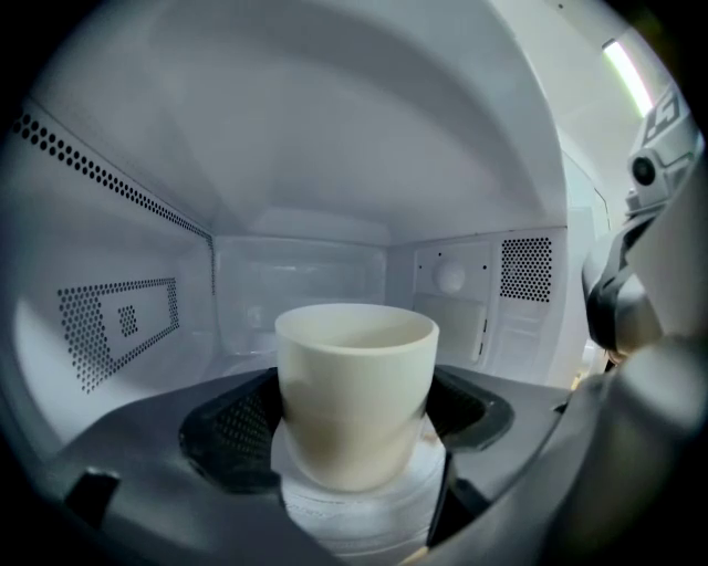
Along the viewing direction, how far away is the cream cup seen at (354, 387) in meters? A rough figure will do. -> Close to 0.05 meters.
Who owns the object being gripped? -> Can't tell from the photo
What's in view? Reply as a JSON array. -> ["cream cup", "black gripper fingers", "microwave interior", "white robot arm", "ceiling light"]
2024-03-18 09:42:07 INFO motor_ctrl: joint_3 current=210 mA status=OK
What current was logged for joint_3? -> The logged current for joint_3 was 210 mA.
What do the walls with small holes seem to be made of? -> White-painted metal
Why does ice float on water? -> Ice floats because it is less dense than liquid water.
